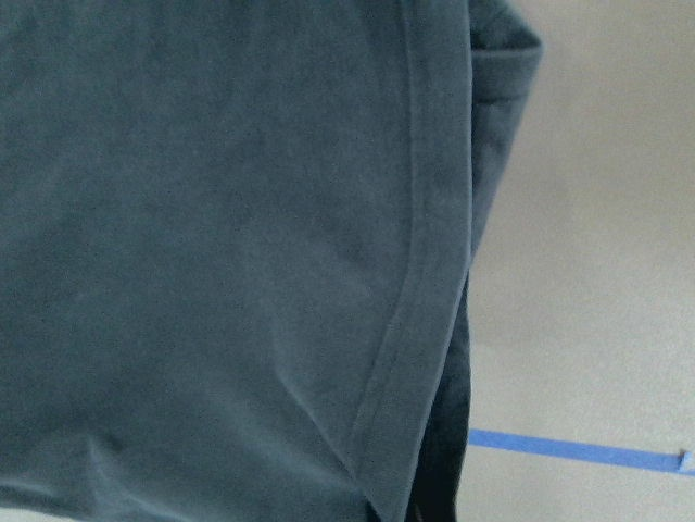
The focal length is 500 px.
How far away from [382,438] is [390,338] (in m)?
0.036

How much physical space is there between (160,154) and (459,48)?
12.6 centimetres

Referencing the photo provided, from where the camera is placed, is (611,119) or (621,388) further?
(621,388)

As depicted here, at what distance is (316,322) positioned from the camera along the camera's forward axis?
20.0cm

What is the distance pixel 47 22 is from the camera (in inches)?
8.18

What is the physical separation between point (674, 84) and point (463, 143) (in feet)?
0.226

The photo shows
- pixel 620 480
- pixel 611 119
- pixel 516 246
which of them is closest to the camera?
pixel 611 119

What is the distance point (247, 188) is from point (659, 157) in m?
0.150

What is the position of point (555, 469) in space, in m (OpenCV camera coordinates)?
(0.095, 0.096, 0.231)

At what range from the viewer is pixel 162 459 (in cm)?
22.7

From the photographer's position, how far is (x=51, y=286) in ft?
0.761

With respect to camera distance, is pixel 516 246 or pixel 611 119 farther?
pixel 516 246

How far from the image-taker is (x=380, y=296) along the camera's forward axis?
0.192 metres

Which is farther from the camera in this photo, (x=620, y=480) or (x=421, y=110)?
(x=620, y=480)

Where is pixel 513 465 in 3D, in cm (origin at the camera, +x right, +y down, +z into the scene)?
(7.8, 9.8, 23.7)

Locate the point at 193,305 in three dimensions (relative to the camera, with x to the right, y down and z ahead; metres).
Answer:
(-0.067, 0.020, 0.217)

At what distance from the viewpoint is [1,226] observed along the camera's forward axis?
22.7cm

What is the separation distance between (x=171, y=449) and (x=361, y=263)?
0.124m

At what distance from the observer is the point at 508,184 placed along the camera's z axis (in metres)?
0.187

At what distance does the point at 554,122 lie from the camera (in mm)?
175

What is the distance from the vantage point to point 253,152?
0.199 m

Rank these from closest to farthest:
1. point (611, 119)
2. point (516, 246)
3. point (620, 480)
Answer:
1. point (611, 119)
2. point (516, 246)
3. point (620, 480)

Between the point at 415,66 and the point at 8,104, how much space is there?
0.177 metres
